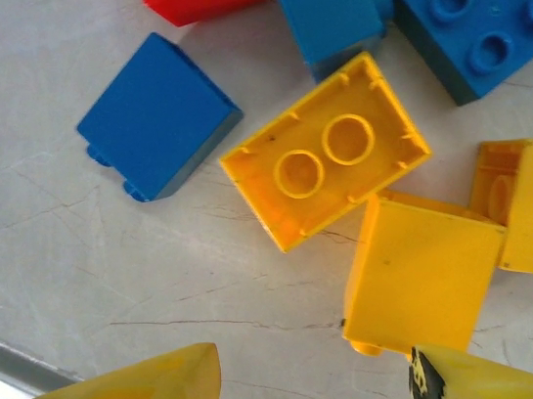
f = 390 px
Prompt: Find the depth of the upturned yellow lego at (325, 149). Measure in metres.
Response: 0.101

Prompt: Need to know how long the upturned yellow lego at (325, 149) is before moving on. Measure in metres.
Response: 0.047

Prompt: Set the gripper width for the upturned yellow lego at (325, 149): how wide is it? Measure in metres.
Response: 0.031

Prompt: The studded blue lego at (490, 26) to the upturned yellow lego at (325, 149), how far? Measure in metres.
Response: 0.050

